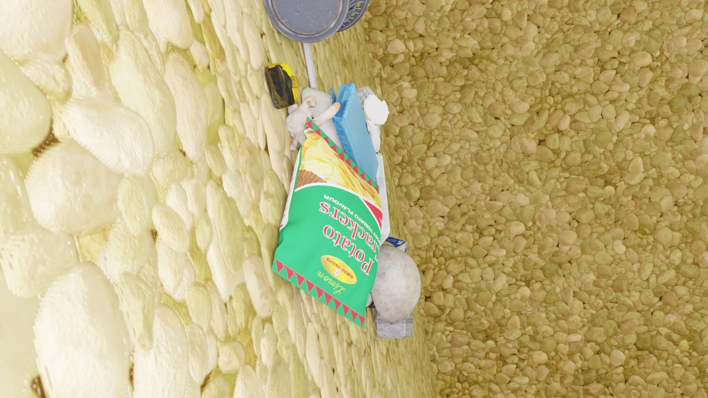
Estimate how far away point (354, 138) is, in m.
0.951
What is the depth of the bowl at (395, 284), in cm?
113.5
